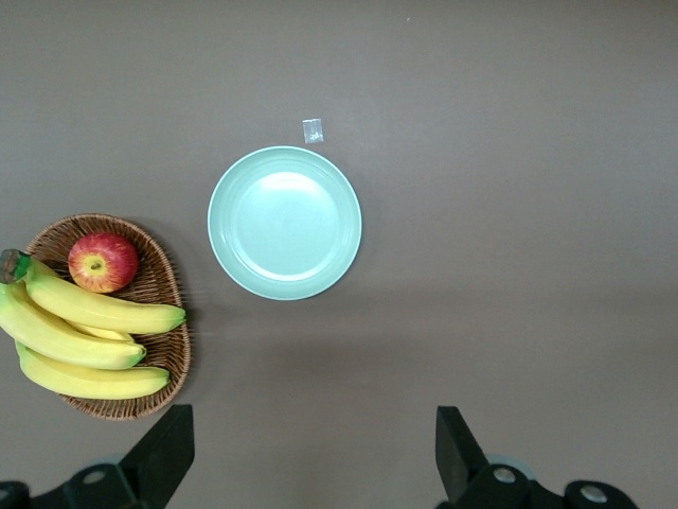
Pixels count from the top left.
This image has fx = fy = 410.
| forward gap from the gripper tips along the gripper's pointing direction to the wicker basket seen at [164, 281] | 37.4 cm |
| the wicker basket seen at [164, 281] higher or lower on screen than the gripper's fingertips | higher |
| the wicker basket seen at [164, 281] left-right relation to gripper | left |
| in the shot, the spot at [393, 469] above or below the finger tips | below |
